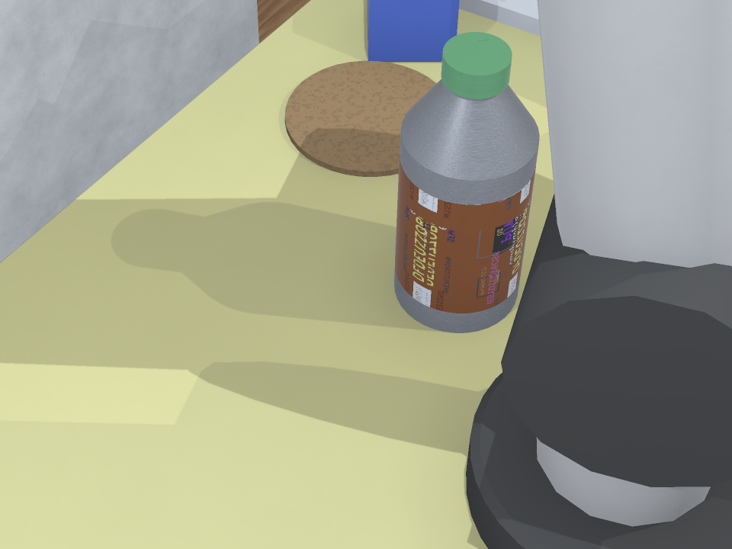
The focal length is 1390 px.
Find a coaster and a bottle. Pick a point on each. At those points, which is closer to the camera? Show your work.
Coaster: at (354, 116), depth: about 79.0 cm
Bottle: at (464, 191), depth: about 61.5 cm
Compare the depths: 61.5 < 79.0
Closer: bottle
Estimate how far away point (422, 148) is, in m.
0.62
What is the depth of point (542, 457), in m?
0.59
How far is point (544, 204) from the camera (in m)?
0.75
